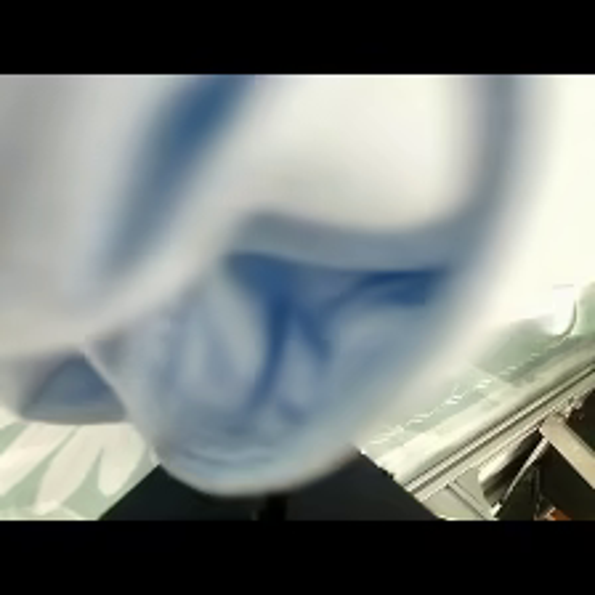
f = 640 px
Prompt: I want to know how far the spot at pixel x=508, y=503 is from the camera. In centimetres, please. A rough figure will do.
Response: 62

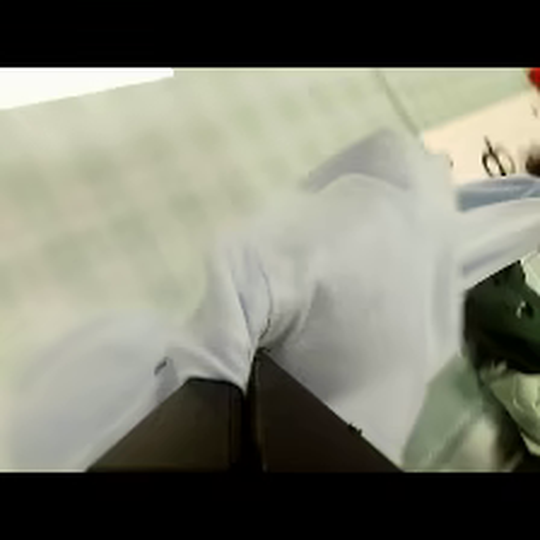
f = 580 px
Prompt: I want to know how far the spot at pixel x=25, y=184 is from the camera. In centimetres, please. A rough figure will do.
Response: 56

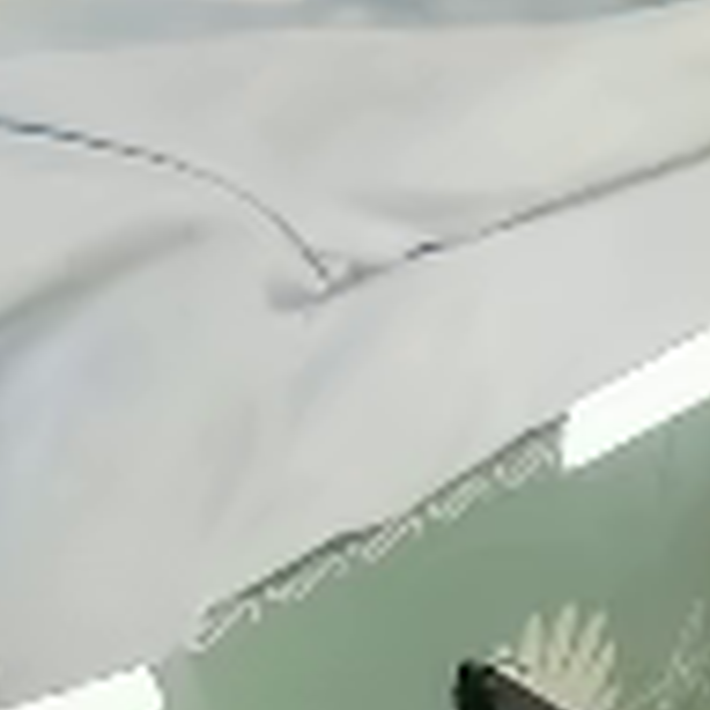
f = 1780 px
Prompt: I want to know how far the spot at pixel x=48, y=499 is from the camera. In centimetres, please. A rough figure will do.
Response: 35

